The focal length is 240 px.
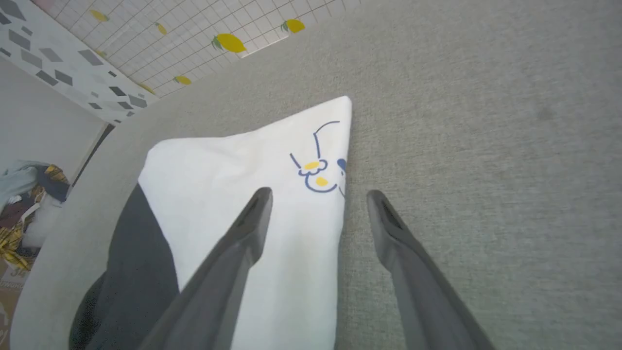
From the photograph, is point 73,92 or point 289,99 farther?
point 73,92

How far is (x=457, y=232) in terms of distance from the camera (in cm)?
12.3

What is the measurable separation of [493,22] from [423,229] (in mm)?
169

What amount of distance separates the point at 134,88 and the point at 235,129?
4.149 feet

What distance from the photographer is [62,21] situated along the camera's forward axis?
2.814 feet

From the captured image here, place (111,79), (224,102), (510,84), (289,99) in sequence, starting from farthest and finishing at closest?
1. (111,79)
2. (224,102)
3. (289,99)
4. (510,84)

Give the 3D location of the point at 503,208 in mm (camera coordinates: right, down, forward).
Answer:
(96, 17, 118)

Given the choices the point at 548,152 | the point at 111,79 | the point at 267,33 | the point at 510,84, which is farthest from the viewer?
the point at 111,79

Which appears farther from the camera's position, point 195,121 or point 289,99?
point 195,121

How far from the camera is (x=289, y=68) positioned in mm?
277

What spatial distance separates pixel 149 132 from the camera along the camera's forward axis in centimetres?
39.6

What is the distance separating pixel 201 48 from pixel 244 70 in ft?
2.528

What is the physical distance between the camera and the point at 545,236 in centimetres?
10.6

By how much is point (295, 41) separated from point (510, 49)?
0.773ft

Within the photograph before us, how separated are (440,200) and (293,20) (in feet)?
2.817

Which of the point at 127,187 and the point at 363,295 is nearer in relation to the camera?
the point at 363,295

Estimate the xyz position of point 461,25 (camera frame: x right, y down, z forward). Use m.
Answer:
(0.120, -0.119, 0.187)

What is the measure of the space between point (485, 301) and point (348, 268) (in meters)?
0.066

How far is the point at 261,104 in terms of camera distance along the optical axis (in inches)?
10.35

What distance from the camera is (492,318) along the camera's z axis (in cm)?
10.2

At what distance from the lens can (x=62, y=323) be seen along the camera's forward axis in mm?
275

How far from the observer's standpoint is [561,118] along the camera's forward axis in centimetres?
12.3

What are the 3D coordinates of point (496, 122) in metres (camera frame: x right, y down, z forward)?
(0.108, -0.030, 0.138)
